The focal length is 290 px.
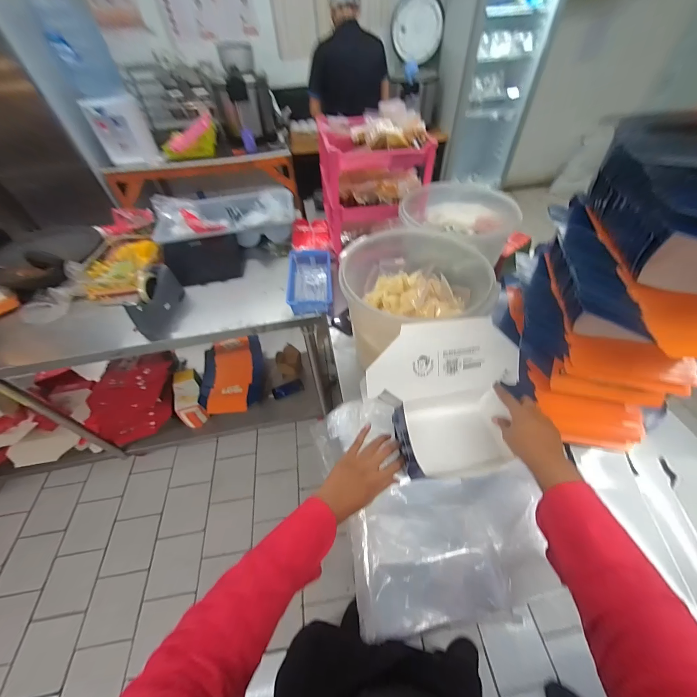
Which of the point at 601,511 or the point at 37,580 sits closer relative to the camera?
the point at 601,511

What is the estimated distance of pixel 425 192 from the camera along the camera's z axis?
840mm

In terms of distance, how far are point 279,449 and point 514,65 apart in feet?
8.388

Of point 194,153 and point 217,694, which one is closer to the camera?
point 217,694

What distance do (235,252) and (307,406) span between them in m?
0.768

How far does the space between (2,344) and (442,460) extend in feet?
4.383

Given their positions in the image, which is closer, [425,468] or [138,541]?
[425,468]

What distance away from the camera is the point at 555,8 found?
152.9 cm

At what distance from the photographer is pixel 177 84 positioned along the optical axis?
1775mm

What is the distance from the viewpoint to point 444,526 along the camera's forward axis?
0.472 m

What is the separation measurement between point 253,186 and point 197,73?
0.635 metres

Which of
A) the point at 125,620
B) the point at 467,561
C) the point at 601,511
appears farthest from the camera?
the point at 125,620

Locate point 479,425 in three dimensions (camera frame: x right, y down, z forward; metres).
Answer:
(0.241, 0.143, 0.538)

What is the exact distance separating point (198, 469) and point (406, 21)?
2.813 metres

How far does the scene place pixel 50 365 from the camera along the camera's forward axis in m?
0.794

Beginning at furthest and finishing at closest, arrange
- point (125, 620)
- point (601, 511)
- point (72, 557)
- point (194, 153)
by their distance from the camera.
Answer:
point (194, 153) > point (72, 557) > point (125, 620) > point (601, 511)

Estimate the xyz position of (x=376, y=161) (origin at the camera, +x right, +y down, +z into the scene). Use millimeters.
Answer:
(75, -500, 783)

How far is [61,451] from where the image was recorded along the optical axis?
1185mm

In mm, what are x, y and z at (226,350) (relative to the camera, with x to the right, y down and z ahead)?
(-593, 8, 1426)

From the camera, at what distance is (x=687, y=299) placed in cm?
35.0

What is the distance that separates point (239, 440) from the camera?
140.0 cm

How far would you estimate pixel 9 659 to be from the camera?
958 millimetres

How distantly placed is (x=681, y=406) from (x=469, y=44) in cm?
214.6
